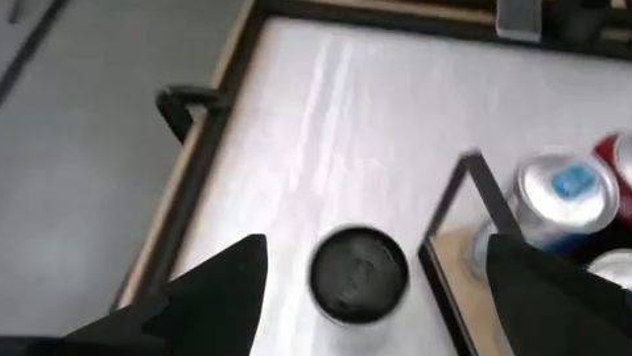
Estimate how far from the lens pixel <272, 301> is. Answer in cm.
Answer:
37.5 cm.
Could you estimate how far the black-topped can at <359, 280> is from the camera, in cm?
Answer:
22.5 cm.
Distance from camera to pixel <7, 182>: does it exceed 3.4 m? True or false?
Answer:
False.
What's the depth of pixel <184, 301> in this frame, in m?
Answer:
0.070 m.
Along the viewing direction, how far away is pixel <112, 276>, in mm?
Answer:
1253 mm.
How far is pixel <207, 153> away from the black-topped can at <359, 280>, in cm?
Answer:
26.3 cm.
